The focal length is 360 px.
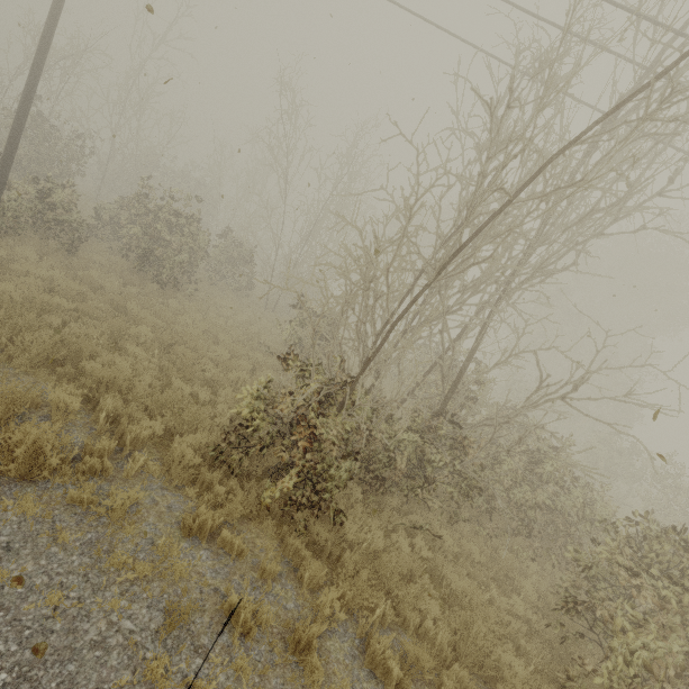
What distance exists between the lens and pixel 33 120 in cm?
1706

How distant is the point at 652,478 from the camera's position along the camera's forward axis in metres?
15.2

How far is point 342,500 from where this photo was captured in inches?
282

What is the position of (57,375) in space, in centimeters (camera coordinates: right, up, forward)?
(-546, -61, 693)

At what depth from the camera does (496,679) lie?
5210 millimetres

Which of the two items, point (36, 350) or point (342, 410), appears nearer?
point (342, 410)

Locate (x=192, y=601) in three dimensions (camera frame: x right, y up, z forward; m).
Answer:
(-1.77, -3.01, 4.17)

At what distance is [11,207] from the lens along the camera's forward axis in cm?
1126

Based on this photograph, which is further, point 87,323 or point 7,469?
point 87,323

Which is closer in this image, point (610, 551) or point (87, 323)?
point (610, 551)

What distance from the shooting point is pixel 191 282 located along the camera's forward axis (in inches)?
616

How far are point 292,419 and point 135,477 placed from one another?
250 centimetres

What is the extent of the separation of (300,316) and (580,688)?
1090 centimetres

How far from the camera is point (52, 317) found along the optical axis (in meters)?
8.09

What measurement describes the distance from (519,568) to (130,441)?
8.59 metres

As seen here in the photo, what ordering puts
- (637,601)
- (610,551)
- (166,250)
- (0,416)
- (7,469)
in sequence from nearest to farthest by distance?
(7,469) → (0,416) → (610,551) → (637,601) → (166,250)

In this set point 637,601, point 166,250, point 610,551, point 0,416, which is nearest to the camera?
point 0,416

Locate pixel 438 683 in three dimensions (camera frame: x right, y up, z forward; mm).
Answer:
(1239, -4462, 4624)

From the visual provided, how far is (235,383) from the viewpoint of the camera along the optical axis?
988cm

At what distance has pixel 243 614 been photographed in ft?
13.0

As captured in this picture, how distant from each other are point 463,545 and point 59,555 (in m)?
7.07

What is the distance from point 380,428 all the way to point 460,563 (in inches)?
124

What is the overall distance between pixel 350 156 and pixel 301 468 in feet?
57.4
